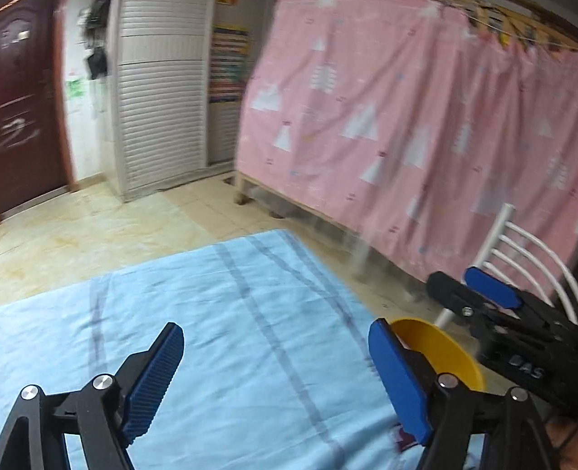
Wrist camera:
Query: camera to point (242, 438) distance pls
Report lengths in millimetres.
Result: 165 millimetres
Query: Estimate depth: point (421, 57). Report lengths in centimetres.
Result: 99.7 centimetres
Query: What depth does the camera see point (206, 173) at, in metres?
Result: 2.296 metres
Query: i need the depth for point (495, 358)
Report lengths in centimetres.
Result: 10.1 centimetres
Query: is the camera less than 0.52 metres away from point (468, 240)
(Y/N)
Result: N
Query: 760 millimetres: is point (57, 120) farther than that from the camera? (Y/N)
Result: Y
